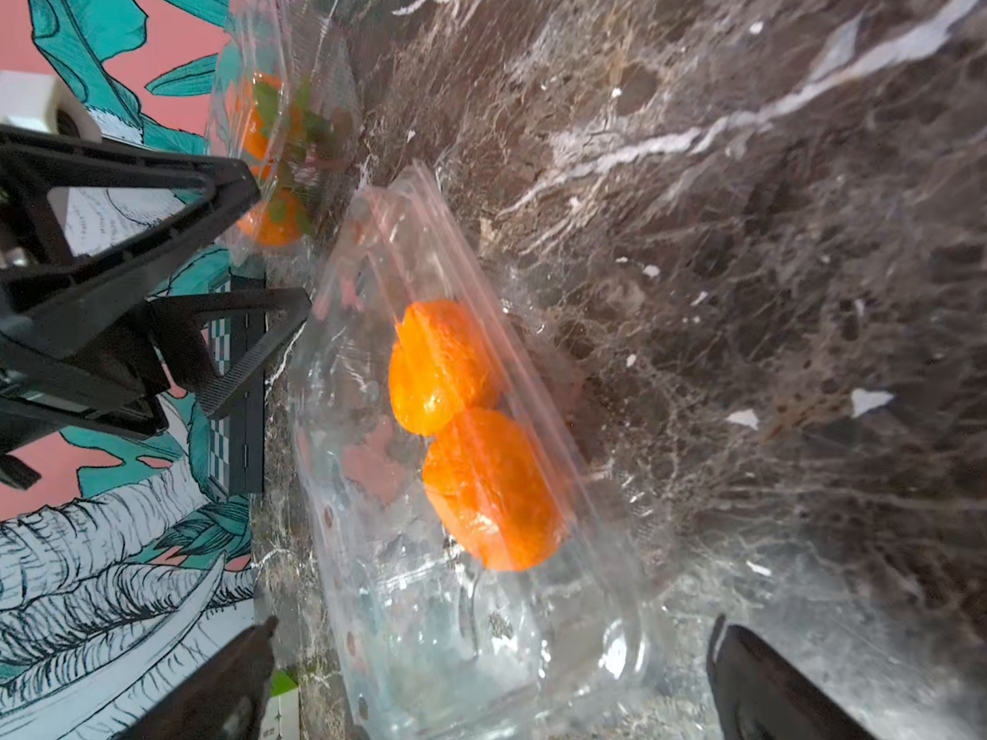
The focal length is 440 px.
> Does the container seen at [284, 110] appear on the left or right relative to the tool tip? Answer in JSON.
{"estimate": "left"}
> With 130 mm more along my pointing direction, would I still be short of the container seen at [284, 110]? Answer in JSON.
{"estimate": true}
